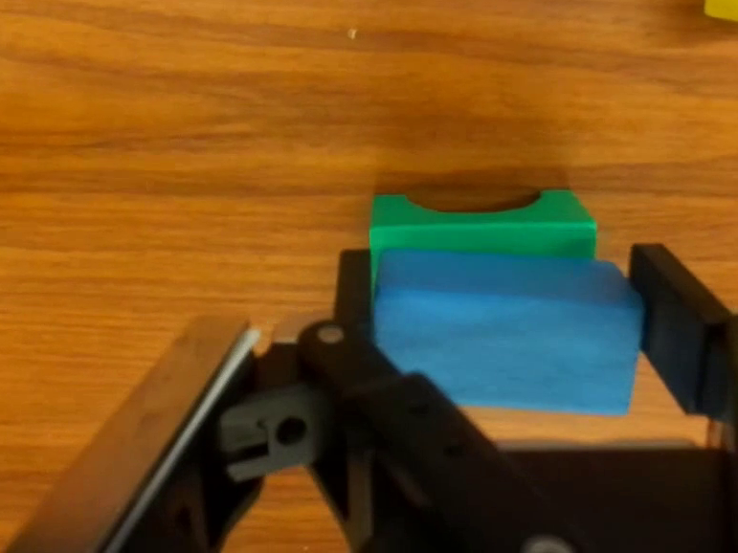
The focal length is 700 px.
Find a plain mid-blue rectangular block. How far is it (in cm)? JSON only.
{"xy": [515, 326], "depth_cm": 16.0}
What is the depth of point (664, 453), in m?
0.095
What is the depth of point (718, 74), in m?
0.201
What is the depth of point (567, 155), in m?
0.210
